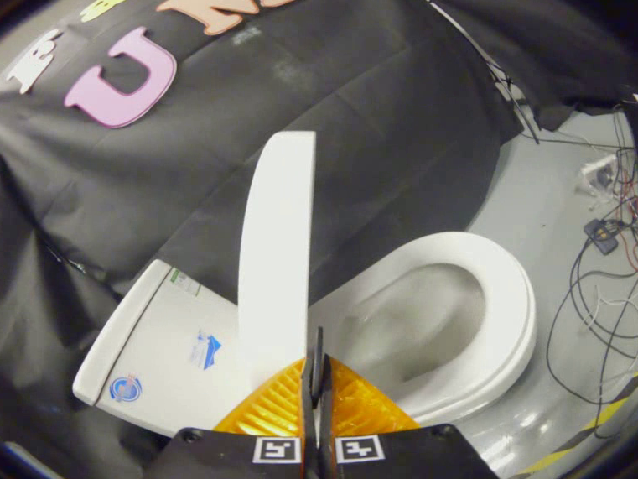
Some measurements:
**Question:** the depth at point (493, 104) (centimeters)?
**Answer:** 77.9 cm.

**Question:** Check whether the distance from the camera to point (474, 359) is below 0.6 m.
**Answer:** Yes.

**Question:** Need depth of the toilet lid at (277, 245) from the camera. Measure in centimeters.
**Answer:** 14.0 cm.

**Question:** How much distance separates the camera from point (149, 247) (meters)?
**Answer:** 0.630 m.

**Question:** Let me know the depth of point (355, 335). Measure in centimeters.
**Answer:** 44.2 cm.

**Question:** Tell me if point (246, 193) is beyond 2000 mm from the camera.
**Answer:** No.

